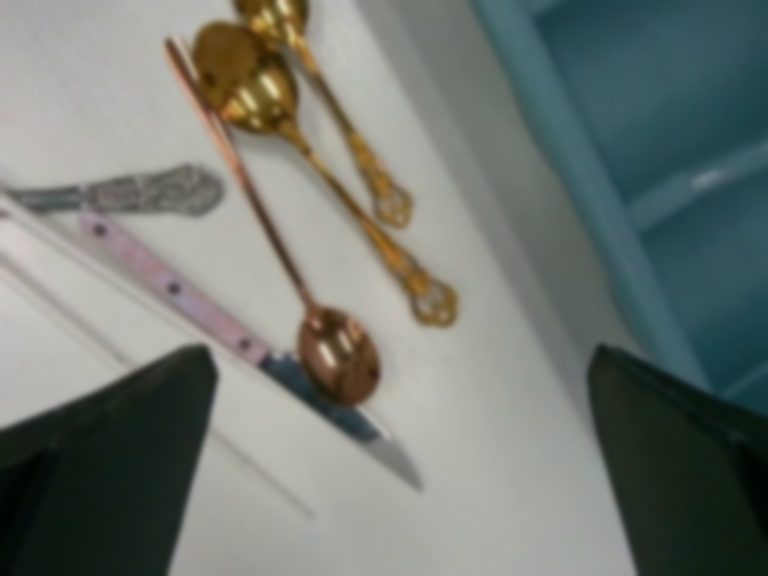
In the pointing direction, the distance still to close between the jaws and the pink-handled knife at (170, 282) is 125 millimeters.
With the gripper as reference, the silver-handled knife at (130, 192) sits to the left.
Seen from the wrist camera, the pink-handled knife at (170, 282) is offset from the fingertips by 117 millimeters to the left.
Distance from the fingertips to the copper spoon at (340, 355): 180 millimeters.
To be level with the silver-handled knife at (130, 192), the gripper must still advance 156 millimeters.
